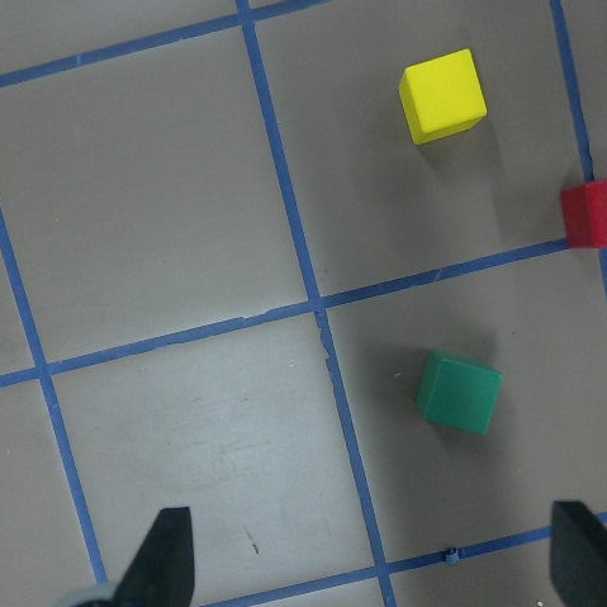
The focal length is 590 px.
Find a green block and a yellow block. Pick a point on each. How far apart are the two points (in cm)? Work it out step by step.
Green block: at (458, 396), depth: about 44.7 cm
Yellow block: at (440, 89), depth: about 42.7 cm
Offset in the image plane: about 22.5 cm
Depth offset = 44.7 - 42.7 = 2.0 cm
Total distance = sqrt(offset in the image plane^2 + depth offset^2) = sqrt(22.5^2 + 2.0^2) = 22.6 cm
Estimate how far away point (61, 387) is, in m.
0.503
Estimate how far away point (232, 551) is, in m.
0.521
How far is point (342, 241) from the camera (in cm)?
48.6
